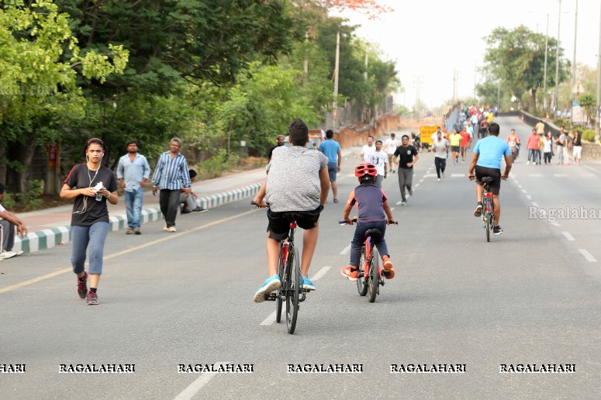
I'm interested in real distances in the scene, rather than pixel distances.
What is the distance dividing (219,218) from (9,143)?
6.88 meters

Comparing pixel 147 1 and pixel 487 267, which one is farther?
pixel 147 1

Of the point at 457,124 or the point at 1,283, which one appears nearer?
the point at 1,283

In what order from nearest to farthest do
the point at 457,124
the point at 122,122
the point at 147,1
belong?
the point at 147,1, the point at 122,122, the point at 457,124

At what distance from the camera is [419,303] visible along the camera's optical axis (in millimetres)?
10673

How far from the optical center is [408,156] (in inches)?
1050

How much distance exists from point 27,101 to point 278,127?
32.1 m

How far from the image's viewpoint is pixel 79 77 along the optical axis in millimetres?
24603

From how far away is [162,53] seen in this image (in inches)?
1039

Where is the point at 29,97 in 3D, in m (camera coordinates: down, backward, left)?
(-2.12, -20.80, 5.58)

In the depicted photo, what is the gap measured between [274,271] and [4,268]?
22.4 ft

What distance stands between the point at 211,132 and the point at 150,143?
48.7ft

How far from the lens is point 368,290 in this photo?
11188mm

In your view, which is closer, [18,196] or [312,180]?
[312,180]

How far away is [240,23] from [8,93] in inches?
329

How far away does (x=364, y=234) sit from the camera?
11.0 m

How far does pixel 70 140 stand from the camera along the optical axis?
29.3 metres

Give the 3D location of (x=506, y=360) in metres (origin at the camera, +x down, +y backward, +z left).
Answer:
(1.25, -7.73, -1.59)

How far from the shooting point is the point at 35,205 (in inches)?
980

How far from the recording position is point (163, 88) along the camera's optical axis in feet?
84.9

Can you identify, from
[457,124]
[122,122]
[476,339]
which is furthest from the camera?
[457,124]

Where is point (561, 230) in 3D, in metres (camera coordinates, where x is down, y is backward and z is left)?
(0.60, -19.41, -5.10)

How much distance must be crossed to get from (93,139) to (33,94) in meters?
10.1
